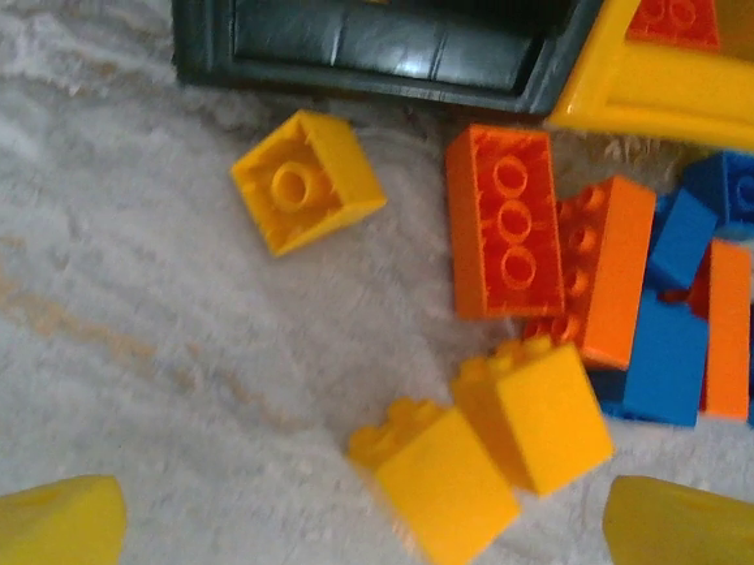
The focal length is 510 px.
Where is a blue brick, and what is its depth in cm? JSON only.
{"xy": [658, 389], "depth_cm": 17.0}
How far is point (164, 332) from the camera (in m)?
0.157
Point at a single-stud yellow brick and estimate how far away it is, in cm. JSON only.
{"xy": [426, 461], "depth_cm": 14.3}
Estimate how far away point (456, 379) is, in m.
0.178
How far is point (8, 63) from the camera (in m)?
0.153
